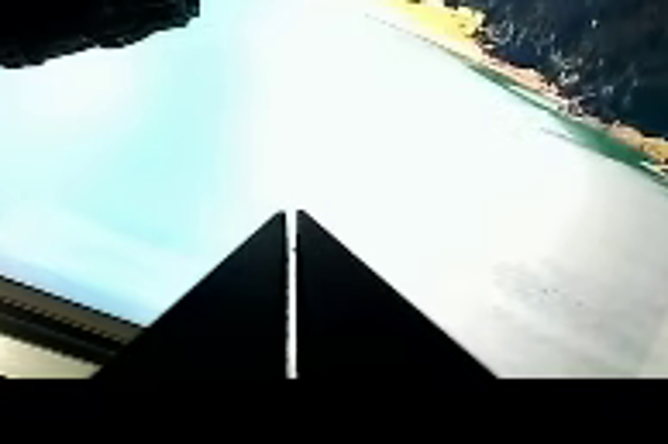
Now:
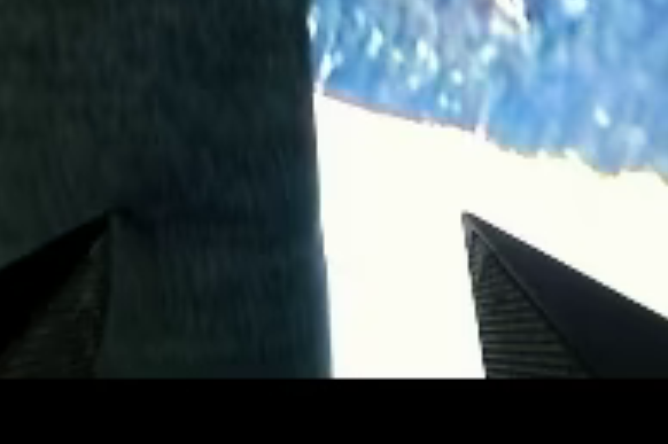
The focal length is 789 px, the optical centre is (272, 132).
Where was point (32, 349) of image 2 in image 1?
on the gripper
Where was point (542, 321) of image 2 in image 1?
on the gripper
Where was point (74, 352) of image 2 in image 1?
on the gripper
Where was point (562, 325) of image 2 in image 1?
on the gripper
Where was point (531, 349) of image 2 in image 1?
on the gripper
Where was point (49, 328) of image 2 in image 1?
on the gripper
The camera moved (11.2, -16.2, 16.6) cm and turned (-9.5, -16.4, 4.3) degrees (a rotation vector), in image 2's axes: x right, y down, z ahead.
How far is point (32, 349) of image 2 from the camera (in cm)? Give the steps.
Match in image 1: it moves with the camera, so can't triangulate
Depth ≈ 13.7 cm
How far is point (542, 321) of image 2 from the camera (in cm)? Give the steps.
Match in image 1: it moves with the camera, so can't triangulate
Depth ≈ 15.0 cm
